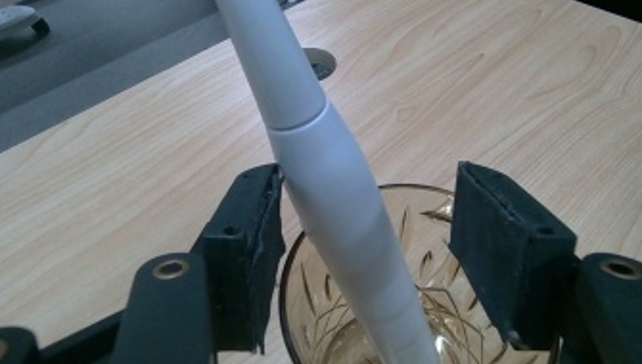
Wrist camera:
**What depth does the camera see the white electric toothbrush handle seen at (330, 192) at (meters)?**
0.090 m

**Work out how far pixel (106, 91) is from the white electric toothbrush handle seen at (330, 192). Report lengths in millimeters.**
1447 mm

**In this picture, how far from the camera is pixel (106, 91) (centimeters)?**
132.7 cm

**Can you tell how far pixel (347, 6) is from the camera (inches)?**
16.1 in

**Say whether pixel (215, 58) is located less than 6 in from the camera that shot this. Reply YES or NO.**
NO

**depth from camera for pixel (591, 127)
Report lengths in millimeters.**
289 mm

